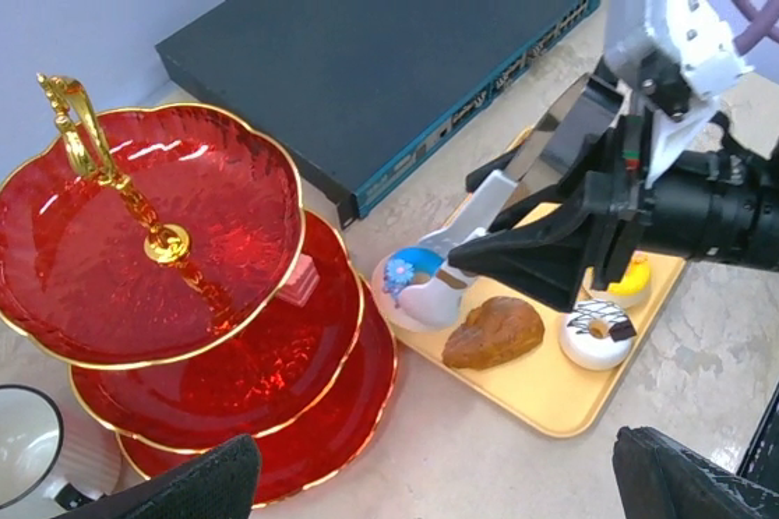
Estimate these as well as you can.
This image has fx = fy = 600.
Question: If the white mug at <18, 461> started tipping sideways toward the glazed donut at <598, 331>, which side of the white mug at <18, 461>, left or right as the camera sees it, would need a brace?
Answer: right

Question: A caption banner slides in from one edge of the photo. From which edge, bottom or top, must it come to cover the white mug at <18, 461> before the glazed donut at <598, 331>?
Answer: bottom

Question: Scanning the photo from top to bottom, which of the glazed donut at <598, 331> or the white mug at <18, 461> would you reach first?
Answer: the glazed donut

Question: From the viewpoint of someone looking back toward the camera, is the glazed donut at <598, 331> left of the white mug at <18, 461>?
Answer: yes

